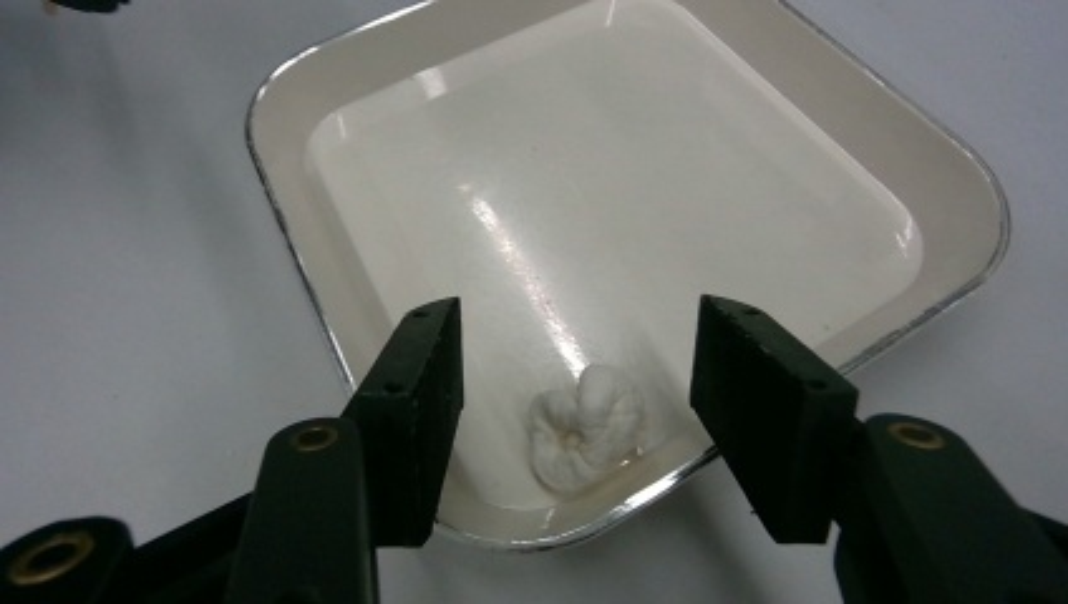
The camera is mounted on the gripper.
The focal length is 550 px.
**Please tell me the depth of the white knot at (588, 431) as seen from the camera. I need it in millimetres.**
112 millimetres

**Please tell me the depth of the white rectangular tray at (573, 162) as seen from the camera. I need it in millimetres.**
154 millimetres

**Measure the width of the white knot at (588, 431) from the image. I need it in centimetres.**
2.7 centimetres

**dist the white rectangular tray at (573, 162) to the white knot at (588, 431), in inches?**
3.1 inches

